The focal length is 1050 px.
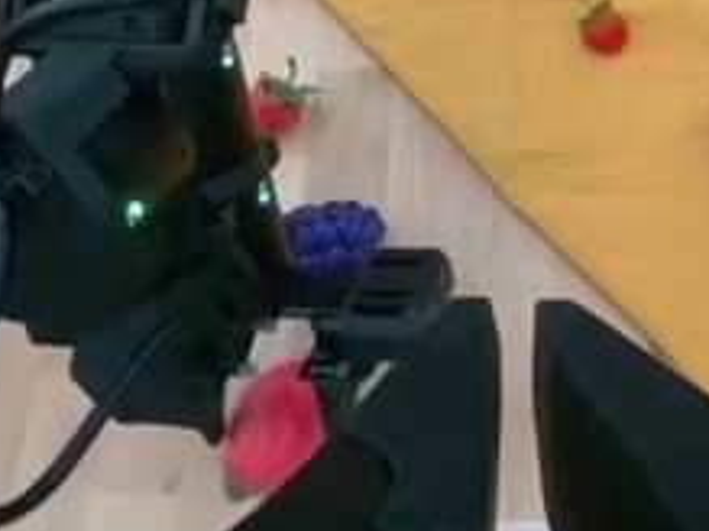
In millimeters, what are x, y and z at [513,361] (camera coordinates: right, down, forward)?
(81, 47, 530)

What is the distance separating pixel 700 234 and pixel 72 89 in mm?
338

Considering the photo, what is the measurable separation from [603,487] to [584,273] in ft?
1.531

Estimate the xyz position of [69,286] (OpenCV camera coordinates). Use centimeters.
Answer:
(-8.6, 0.6, 32.7)

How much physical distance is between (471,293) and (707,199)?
0.433ft

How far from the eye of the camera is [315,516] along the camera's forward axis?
0.065m

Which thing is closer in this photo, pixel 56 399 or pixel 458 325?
pixel 458 325

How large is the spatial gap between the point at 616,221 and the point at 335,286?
0.595 ft

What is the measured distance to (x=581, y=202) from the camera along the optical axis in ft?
1.793

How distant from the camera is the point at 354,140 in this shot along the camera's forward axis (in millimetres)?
601

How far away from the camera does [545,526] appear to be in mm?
495

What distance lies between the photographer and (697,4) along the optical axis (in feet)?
1.881

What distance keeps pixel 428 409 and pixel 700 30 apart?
0.542 meters

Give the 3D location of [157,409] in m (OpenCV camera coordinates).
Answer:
(-0.071, 0.051, 0.391)

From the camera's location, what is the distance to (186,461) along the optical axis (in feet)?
1.804

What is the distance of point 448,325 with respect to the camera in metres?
0.097

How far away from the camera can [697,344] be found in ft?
1.650

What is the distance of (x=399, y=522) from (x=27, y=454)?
21.37 inches

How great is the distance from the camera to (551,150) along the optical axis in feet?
1.843
